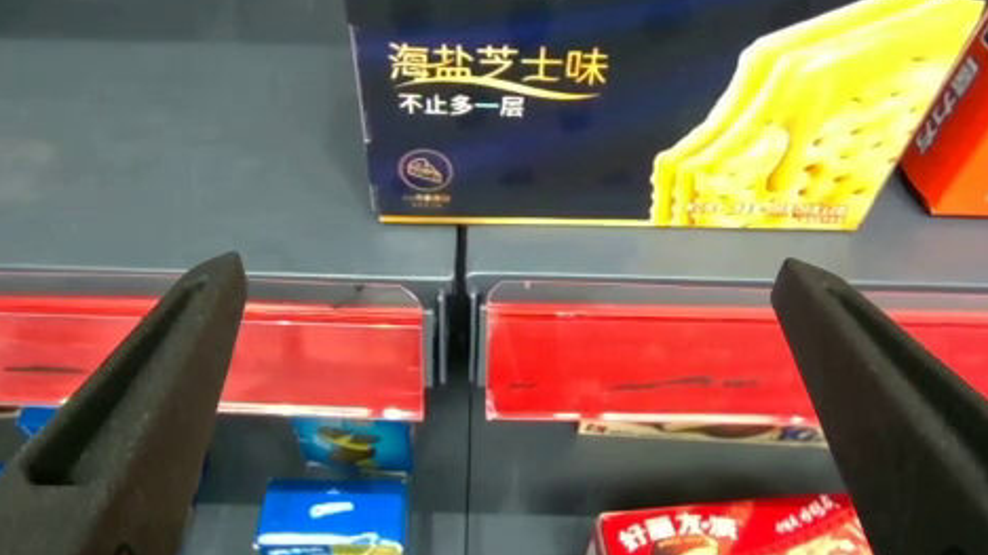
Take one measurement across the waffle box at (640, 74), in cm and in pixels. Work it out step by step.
Real size ≈ 15.6 cm
Endpoints: (359, 74), (946, 74)
Size in the image = 946 - 359 = 587 px
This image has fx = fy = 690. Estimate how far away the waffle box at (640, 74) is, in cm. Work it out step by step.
Depth = focal length * real size / size in the image = 690 * 15.6 / 587 = 18.3 cm
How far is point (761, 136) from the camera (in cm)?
19.7
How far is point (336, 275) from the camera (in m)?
0.22
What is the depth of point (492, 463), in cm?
58.7
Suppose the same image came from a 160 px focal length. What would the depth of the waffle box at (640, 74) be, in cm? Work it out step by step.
Depth = focal length * real size / size in the image = 160 * 15.6 / 587 = 4.3 cm
